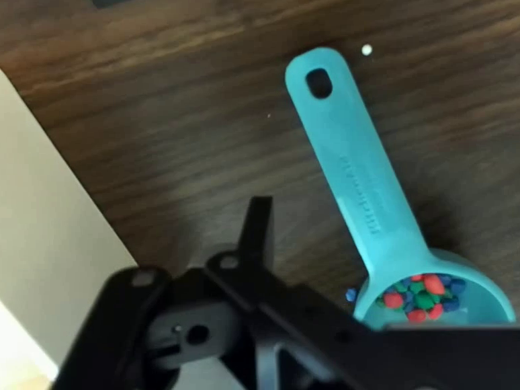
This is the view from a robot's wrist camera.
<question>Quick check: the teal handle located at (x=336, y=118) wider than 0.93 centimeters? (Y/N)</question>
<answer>Y</answer>
